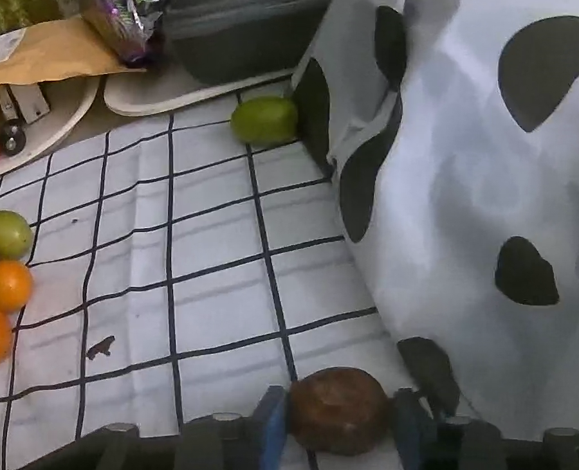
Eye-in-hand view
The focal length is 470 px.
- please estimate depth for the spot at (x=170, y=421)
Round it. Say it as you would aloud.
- Seventeen centimetres
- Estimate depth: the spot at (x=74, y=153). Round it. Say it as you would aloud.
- Thirty-one centimetres
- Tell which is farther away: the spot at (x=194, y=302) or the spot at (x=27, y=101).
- The spot at (x=27, y=101)
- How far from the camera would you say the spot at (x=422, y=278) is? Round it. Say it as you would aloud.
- Seventeen centimetres
